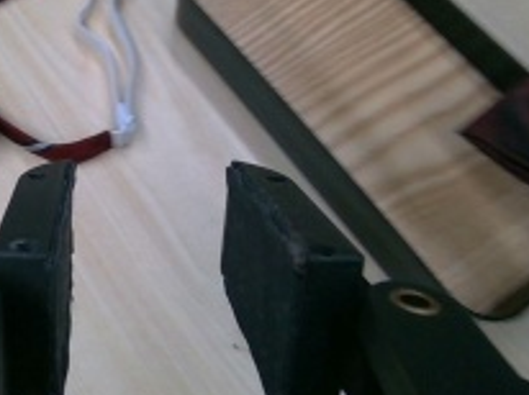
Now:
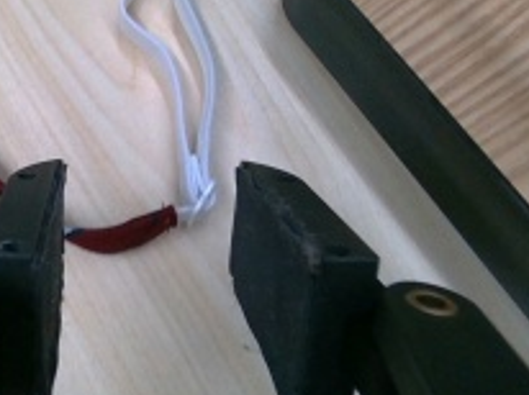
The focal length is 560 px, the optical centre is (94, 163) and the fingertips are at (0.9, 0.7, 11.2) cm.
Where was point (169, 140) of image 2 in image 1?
[107, 98]
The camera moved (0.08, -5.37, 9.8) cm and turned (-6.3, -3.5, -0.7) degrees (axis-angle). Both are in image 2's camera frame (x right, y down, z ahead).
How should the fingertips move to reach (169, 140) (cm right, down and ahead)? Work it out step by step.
Same point in image 1: (107, 98)
Lens distortion: small
Without the rotation = (107, 98) rotated by (6.3, 3.5, 0.7) degrees = (143, 35)
Parallax in y = 35 - 140 = -105 px
Pixels from centre = 35 - 163 = -128 px
Depth = (focal length * move down - pixels from centre * move ahead) / parallax = (560 * (-5.37) - (-128) * 9.8) / (-105) = (-3007.2 - (-1254.4)) / (-105) = -1752.8 / (-105) = 16.7 cm
Right of the camera = (x - centre x) * depth / focal length = (169 - 94) * 16.7 / 560 = 2.2 cm
Down from the camera = (y - centre y) * depth / focal length = (140 - 163) * 16.7 / 560 = -0.7 cm
From the fingertips = (right, down, depth) - fingertips = (2.2, -0.7, 16.7) - (0.9, 0.7, 11.2) = (1.3, -1.4, 5.5) cm
Would closing now pinch that exact spot? no
